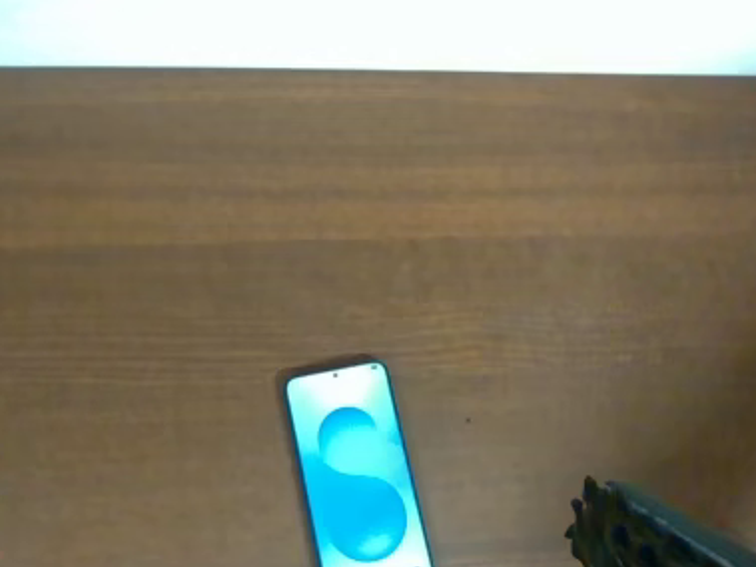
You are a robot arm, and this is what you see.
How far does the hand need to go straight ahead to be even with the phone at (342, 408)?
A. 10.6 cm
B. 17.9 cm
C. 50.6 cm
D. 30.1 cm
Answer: D. 30.1 cm
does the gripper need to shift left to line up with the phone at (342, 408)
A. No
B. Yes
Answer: A. No
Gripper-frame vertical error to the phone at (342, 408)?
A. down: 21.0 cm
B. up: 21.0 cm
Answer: A. down: 21.0 cm
